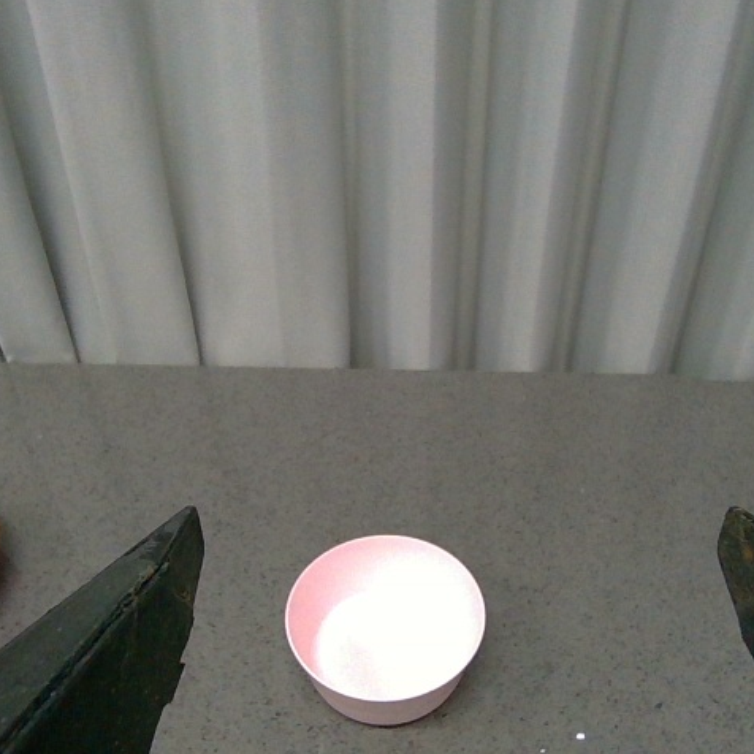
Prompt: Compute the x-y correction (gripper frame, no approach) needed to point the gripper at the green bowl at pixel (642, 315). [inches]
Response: No green bowl visible.

